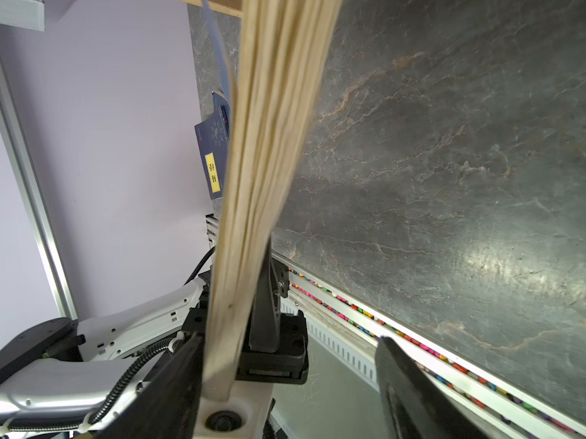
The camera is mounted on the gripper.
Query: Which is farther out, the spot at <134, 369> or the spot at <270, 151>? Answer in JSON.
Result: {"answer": "spot at <134, 369>"}
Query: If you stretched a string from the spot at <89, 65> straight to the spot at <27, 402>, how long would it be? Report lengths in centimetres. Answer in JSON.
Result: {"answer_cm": 60.8}
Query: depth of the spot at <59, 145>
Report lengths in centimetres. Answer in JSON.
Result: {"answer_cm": 54.2}
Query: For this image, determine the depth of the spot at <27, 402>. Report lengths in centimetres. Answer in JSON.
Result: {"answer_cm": 26.6}
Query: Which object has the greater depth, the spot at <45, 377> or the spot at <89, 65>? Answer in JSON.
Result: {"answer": "spot at <89, 65>"}
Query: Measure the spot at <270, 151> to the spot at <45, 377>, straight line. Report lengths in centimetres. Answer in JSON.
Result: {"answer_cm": 40.1}
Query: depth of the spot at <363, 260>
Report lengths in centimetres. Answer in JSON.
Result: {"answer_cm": 35.9}
